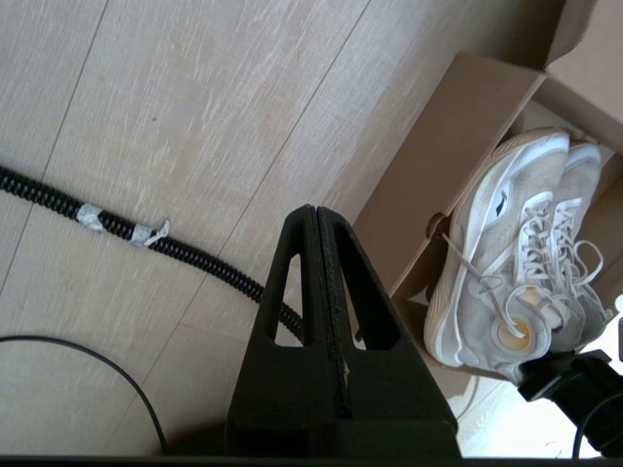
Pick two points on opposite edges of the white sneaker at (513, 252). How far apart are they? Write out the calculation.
Actual span ≈ 27.0 cm
Endpoints: (484, 369), (545, 129)
Span in pixels = √((545 − 484)² + (369 − 129)²) = 248 px
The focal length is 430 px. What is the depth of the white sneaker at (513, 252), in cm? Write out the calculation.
Depth = focal length × actual span ÷ span in pixels = 430 × 27.0 ÷ 248 = 46.8 cm
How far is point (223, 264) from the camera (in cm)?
50.1
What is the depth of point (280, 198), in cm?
49.1
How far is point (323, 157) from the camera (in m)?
0.476
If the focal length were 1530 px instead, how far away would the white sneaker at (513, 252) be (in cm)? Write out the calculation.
Depth = focal length × actual span ÷ span in pixels = 1530 × 27.0 ÷ 248 = 166.6 cm
